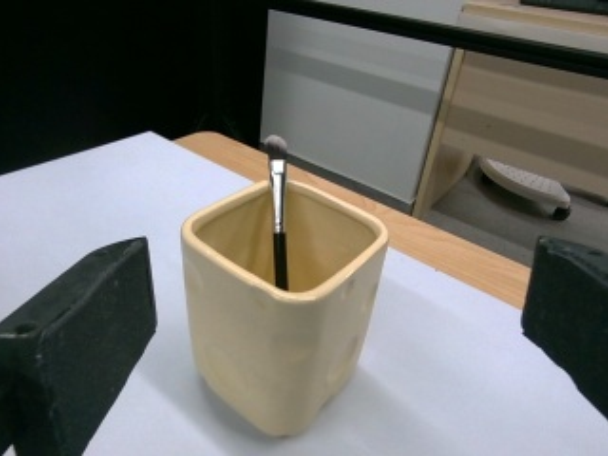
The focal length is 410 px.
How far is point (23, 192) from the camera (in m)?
0.401
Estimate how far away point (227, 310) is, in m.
0.183
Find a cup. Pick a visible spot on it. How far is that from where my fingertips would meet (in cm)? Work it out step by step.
Where the fingertips would meet: at (336, 251), depth ≈ 11.2 cm
Cup: at (282, 312), depth ≈ 16.2 cm
Forward = object depth - fingertip depth = 16.2 - 11.2 = 5.0 cm
Right of the fingertips ≈ -1.7 cm
Down from the fingertips ≈ 2.7 cm
Total distance = √(forward² + right² + down²) = √(5.0² + (-1.7)² + 2.7²) = 5.9 cm
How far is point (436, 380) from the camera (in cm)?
26.2
